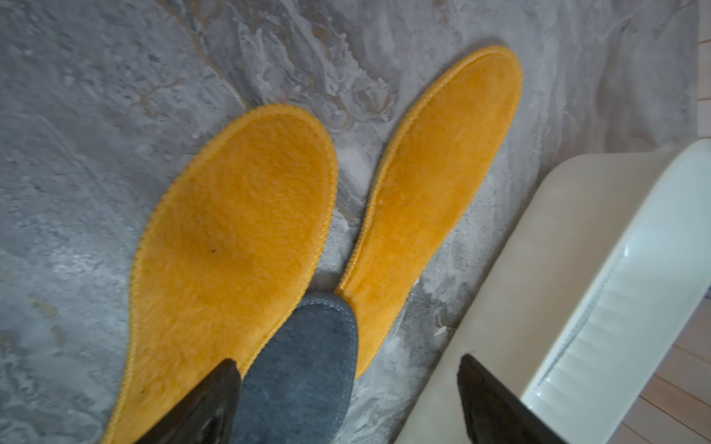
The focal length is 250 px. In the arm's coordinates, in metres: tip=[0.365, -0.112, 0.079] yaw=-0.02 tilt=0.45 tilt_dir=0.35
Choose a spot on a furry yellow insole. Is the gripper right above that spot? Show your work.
Furry yellow insole: pixel (450, 134)
Where the gripper would land: (309, 291)
Error right in the picture ≈ 0.094 m
Error up in the picture ≈ 0.080 m
Picture right, in the arm's axes = (cos(yaw), sin(yaw)) = (cos(-0.02), sin(-0.02)) = (1.000, -0.020)
Picture up, in the arm's axes = (-sin(yaw), cos(yaw)) = (0.020, 1.000)
Move = error right * picture right + error up * picture up = 0.094 * (1.000, -0.020) + 0.080 * (0.020, 1.000) = (0.096, 0.078) m
Goal = tip + move = (0.365, -0.112) + (0.096, 0.078) = (0.461, -0.034) m
Distance to move = sqrt(0.096^2 + 0.078^2) = 0.124 m
Lined up (within 0.02 m)? 0.124 >= 0.02, so no
